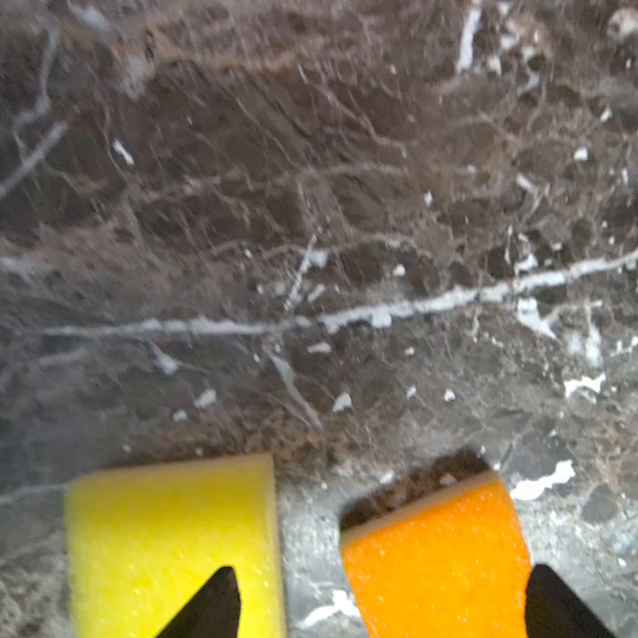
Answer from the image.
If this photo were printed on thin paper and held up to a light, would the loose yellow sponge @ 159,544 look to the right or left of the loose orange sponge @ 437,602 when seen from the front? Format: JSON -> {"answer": "left"}
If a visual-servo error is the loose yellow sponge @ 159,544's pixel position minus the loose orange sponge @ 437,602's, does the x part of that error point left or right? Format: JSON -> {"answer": "left"}
